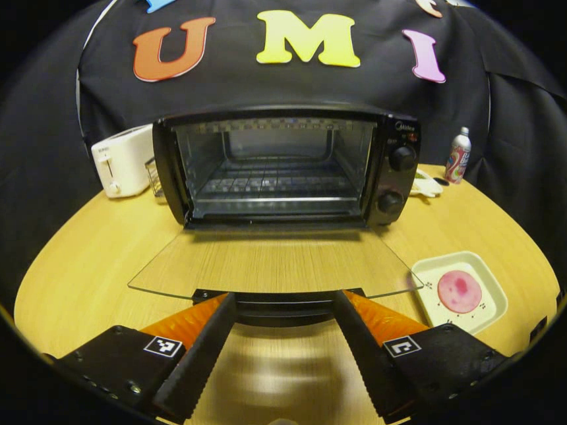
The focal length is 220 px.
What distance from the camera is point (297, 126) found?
20.4cm

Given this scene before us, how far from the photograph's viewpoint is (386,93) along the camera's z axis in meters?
0.52

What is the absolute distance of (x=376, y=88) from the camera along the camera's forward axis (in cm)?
51.1

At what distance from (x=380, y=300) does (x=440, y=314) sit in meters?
0.08

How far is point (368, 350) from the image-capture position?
7.2cm

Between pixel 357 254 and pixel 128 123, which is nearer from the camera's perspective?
pixel 357 254

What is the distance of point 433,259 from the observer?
0.21m

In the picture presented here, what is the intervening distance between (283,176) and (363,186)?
145 millimetres

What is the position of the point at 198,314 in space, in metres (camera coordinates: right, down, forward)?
(-0.052, 0.071, 0.107)

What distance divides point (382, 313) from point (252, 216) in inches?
8.17

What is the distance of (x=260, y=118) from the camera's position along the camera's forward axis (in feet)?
0.65

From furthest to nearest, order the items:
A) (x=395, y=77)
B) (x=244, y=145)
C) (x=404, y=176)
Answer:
(x=395, y=77)
(x=244, y=145)
(x=404, y=176)

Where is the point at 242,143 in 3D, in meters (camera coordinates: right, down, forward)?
(-0.086, -0.163, 0.417)

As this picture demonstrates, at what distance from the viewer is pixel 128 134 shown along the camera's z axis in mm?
323

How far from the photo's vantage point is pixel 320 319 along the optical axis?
143 mm

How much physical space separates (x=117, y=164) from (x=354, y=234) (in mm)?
474

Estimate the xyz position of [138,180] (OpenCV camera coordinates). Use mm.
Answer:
(-320, -79, 381)

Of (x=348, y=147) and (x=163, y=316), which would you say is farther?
(x=348, y=147)

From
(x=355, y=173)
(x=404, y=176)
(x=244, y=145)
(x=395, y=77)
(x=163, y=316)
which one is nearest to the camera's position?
(x=163, y=316)

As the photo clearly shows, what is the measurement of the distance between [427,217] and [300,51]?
60.7 centimetres

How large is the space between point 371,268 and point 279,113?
22.6 cm

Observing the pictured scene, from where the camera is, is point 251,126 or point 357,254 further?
point 357,254

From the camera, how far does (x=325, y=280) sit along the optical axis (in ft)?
0.73
